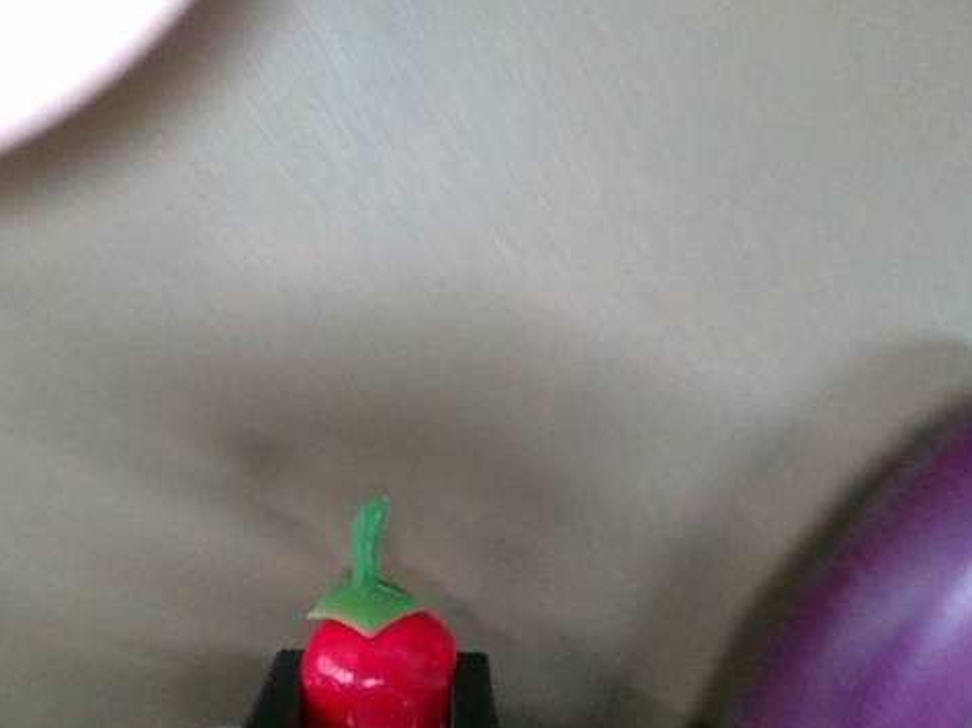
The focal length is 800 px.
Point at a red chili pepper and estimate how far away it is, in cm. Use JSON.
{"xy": [377, 690], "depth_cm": 13.4}
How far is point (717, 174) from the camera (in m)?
0.17
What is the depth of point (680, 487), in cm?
18.0
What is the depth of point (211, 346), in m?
0.17
